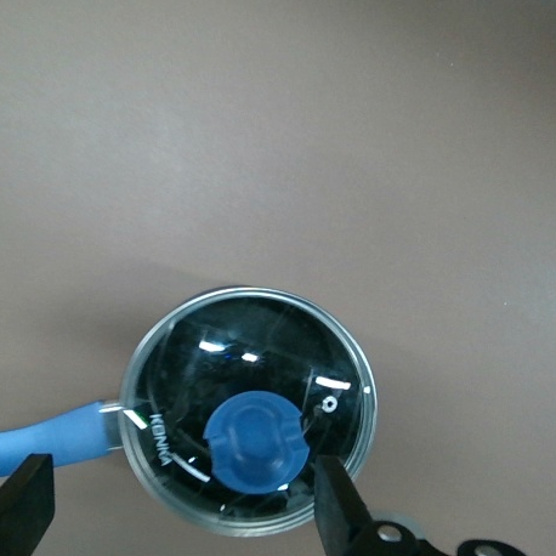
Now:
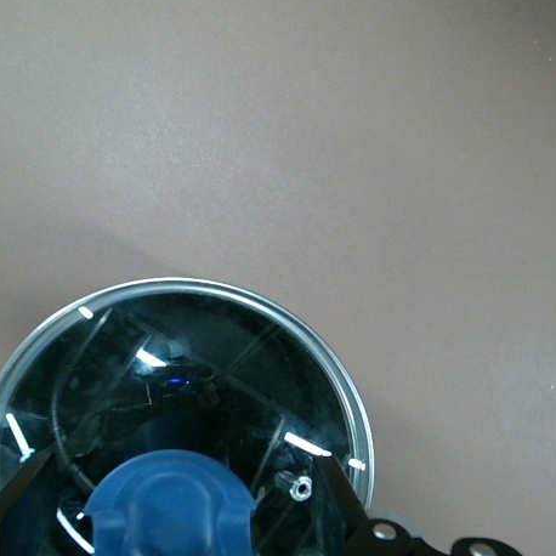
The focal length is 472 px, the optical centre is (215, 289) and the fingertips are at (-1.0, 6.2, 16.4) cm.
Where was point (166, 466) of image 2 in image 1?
[245, 402]
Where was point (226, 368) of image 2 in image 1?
[265, 340]
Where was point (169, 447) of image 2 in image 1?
[243, 391]
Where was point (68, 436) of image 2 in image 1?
[171, 409]
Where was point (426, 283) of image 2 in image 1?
[397, 250]
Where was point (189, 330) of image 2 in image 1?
[237, 321]
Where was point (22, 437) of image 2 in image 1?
[137, 417]
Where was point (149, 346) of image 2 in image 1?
[213, 335]
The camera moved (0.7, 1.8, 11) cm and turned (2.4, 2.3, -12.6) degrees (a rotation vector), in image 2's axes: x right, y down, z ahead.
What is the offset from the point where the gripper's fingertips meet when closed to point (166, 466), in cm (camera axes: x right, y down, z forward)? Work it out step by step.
Same point in image 1: (245, 402)
Lens distortion: small
Without the rotation = (245, 402) rotated by (-2.4, -2.3, 12.6) degrees = (199, 425)
Parallax in y = 425 - 466 = -41 px
Pixels from centre = 425 - 289 = 136 px
Depth = (focal length × move down - pixels from centre × move ahead) / parallax = (472 × 1.8 - 136 × 11) / (-41) = (849.6 - 1496) / (-41) = -646.4 / (-41) = 15.8 cm
Right of the camera = (x - centre x) × depth / focal length = (166 - 215) × 15.8 / 472 = -1.6 cm
Down from the camera = (y - centre y) × depth / focal length = (466 - 289) × 15.8 / 472 = 5.9 cm
Offset = (right, down, depth) - fingertips = (-1.6, 5.9, 15.8) - (-1.0, 6.2, 16.4) = (-0.6, -0.3, -0.6) cm
Between the fingers? yes
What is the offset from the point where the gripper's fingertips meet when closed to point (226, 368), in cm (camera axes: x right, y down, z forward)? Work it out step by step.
Same point in image 1: (265, 340)
Lens distortion: small
Without the rotation = (265, 340) rotated by (-2.4, -2.3, 12.6) degrees = (232, 367)
Parallax in x = 232 - 226 = 6 px, too small to triangulate
Depth by eye ≈ 21.3 cm
Right of the camera = (x - centre x) × depth / focal length = (226 - 215) × 21.3 / 472 = 0.5 cm
Down from the camera = (y - centre y) × depth / focal length = (368 - 289) × 21.3 / 472 = 3.6 cm
Offset = (right, down, depth) - fingertips = (0.5, 3.6, 21.3) - (-1.0, 6.2, 16.4) = (1.5, -2.6, 4.9) cm
Between the fingers? no
